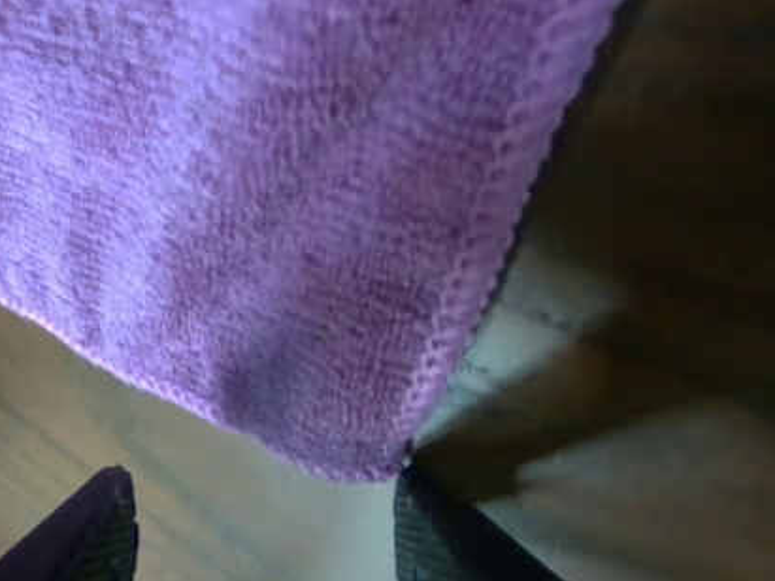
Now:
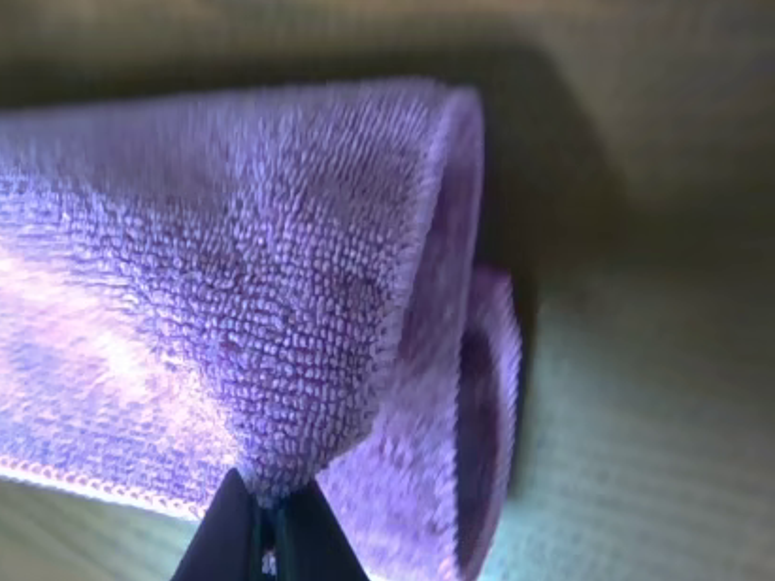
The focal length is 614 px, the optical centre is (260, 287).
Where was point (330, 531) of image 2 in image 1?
on the gripper
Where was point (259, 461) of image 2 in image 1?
moved
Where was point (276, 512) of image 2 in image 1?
on the gripper
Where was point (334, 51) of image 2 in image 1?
out of view
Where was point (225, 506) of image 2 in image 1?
on the gripper
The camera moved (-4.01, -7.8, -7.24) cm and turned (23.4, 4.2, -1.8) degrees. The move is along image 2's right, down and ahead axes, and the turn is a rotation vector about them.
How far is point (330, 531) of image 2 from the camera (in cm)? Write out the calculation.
In image 1: it moves with the camera, so can't triangulate
Depth ≈ 7.0 cm
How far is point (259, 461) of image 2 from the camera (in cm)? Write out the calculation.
In image 1: it moved, so can't triangulate
Depth ≈ 9.1 cm
